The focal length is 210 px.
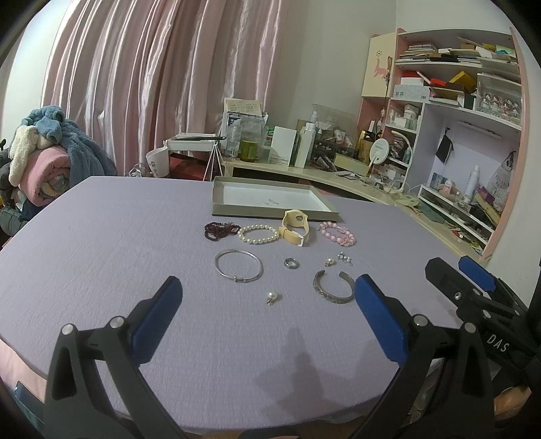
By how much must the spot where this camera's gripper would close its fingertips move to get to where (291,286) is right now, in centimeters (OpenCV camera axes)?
(3.1, 5.8, 15.2)

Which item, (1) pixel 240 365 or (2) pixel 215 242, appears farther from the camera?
(2) pixel 215 242

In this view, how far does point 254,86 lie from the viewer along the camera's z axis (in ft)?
3.493

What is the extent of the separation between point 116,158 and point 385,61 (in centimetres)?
183.6

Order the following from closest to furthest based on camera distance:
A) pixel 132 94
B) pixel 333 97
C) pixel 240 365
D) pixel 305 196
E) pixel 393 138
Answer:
1. pixel 240 365
2. pixel 305 196
3. pixel 132 94
4. pixel 393 138
5. pixel 333 97

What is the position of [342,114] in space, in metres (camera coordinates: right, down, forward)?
(0.501, -0.734, 1.235)

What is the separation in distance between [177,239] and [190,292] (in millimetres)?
119

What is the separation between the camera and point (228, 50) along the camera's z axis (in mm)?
916

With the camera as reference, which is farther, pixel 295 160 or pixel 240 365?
pixel 295 160

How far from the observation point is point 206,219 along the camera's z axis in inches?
15.81

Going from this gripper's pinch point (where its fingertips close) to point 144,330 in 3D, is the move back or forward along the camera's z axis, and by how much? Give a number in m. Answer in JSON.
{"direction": "back", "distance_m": 0.068}

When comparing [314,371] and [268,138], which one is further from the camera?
[268,138]

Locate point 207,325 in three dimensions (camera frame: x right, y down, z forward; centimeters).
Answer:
(-6.9, 11.5, 20.1)

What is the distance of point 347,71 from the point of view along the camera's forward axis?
3.634 ft

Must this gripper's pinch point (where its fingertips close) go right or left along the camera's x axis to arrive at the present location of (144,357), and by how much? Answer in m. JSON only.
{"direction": "left", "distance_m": 0.049}

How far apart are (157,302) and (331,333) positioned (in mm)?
211

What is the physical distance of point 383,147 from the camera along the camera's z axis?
1.043 metres

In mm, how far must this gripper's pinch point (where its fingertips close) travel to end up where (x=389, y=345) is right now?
85

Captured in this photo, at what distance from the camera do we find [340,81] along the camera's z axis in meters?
1.142

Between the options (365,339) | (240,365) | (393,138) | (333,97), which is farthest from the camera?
(333,97)

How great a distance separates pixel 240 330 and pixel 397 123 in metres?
1.321

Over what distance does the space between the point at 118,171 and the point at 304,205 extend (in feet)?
3.824

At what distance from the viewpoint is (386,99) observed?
1010 millimetres

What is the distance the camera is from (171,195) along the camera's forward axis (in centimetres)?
46.7

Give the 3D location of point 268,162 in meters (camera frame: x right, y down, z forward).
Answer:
(-0.004, -0.289, 1.000)

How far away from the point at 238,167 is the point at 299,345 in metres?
0.834

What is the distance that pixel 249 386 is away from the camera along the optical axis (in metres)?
0.147
